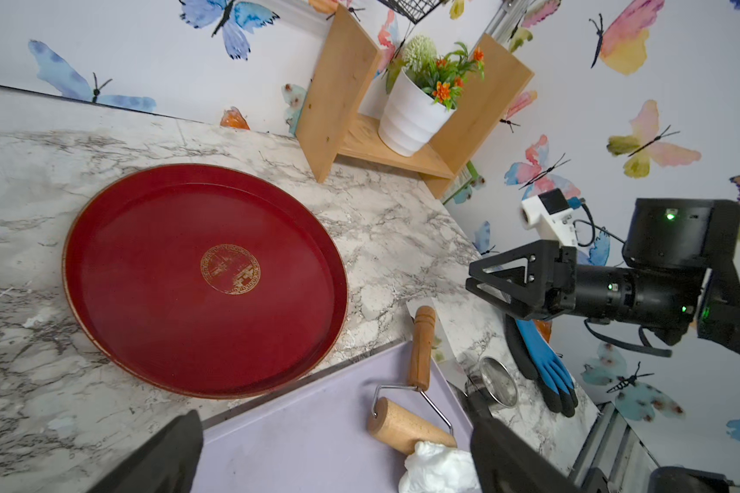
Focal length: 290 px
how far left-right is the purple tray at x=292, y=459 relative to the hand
4.0cm to the left

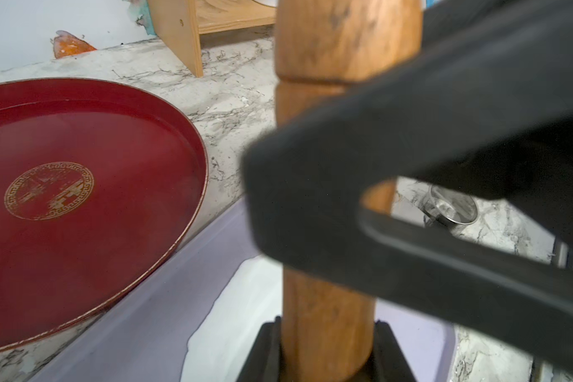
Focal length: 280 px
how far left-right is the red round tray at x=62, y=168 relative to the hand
28.0cm to the left

